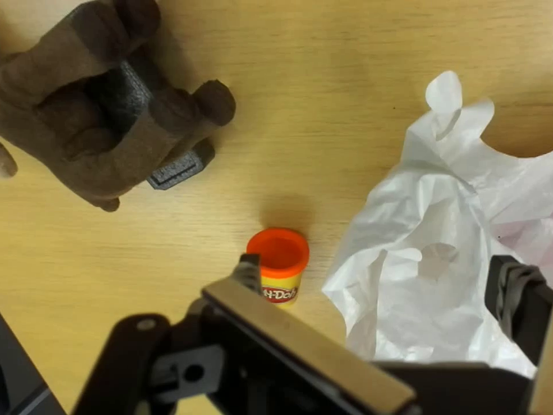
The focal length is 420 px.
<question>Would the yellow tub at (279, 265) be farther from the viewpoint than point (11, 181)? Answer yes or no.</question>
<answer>No.</answer>
